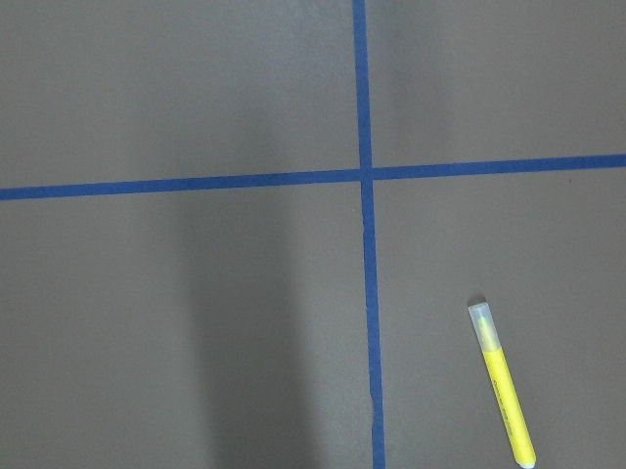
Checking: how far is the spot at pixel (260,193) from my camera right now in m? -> Approx. 0.373m
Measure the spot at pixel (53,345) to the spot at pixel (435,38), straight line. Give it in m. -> Approx. 0.411m
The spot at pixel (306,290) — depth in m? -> Approx. 0.374m
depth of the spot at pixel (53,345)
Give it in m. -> Approx. 0.390m
